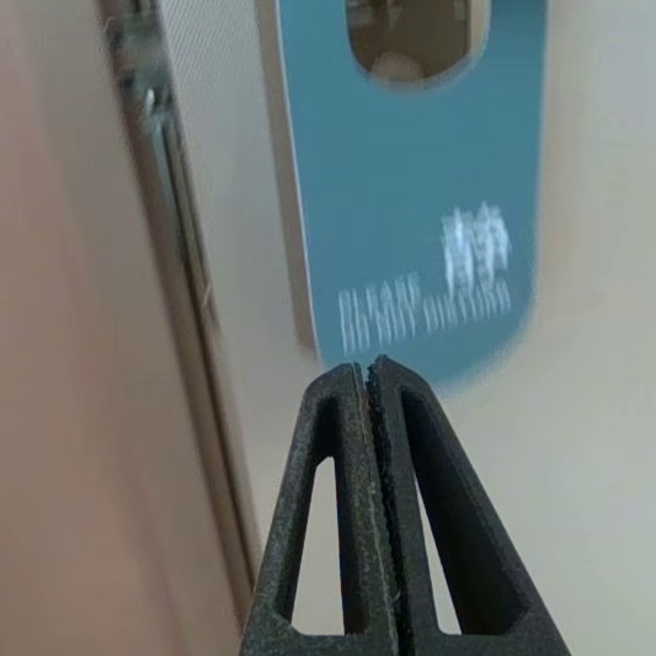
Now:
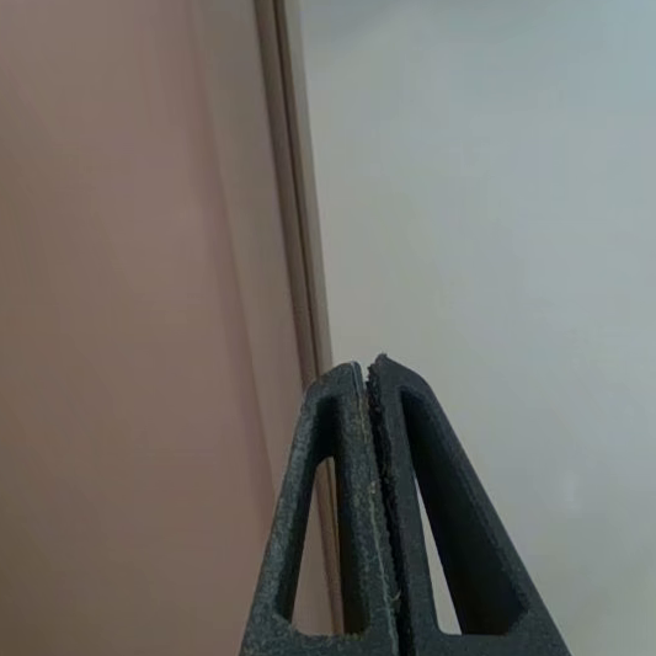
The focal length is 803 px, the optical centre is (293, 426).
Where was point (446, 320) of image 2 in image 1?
hidden
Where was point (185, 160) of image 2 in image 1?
[100, 540]
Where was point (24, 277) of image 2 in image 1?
out of view
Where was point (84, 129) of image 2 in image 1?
out of view
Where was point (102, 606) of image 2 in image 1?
out of view
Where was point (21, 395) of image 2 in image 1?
out of view
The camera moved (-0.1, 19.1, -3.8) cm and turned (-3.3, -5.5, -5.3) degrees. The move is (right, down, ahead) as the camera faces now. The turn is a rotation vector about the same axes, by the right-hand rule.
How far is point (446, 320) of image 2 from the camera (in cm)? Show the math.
Match in image 1: hidden, so can't triangulate
Depth ≈ 58.4 cm
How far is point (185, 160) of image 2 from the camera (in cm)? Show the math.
Match in image 1: (100, 540)
Lens distortion: small
Without the rotation = (100, 540) rotated by (3.3, 5.5, 5.3) degrees = (173, 477)
Disparity in y = 477 - 160 = 317 px
Pixels from centre = 477 - 426 = 51 px
Depth = (focal length · move down - pixels from centre · move ahead) / disparity = (803 · 19.1 - 51 · (-3.8)) / 317 = (15337.3 - (-193.8)) / 317 = 15531.1 / 317 = 49.0 cm
